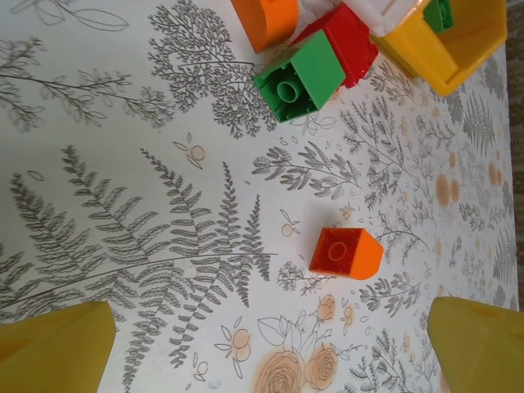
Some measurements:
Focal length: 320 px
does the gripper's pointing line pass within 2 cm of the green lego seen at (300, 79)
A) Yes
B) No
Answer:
B)
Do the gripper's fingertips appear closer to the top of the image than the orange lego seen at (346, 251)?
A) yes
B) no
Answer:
B)
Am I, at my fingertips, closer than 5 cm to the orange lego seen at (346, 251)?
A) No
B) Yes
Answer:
A)
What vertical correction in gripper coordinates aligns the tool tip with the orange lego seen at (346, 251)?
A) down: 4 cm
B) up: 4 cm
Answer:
A)
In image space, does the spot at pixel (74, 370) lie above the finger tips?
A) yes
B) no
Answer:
B)
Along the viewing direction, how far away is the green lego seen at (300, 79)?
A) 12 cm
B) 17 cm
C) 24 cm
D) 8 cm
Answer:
B)
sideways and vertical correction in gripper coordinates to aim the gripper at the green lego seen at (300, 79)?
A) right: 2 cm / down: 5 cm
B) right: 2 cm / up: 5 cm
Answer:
B)
